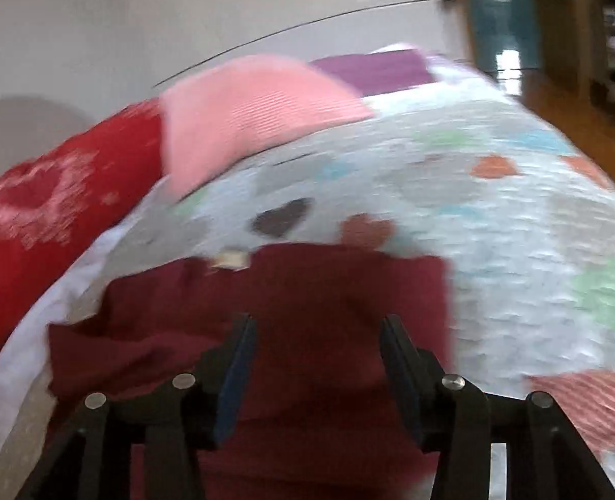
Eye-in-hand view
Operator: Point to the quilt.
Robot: (551, 244)
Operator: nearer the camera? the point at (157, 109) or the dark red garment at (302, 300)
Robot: the dark red garment at (302, 300)
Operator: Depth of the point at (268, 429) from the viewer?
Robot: about 17.6 centimeters
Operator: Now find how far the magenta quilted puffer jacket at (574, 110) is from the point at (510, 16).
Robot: not in this picture
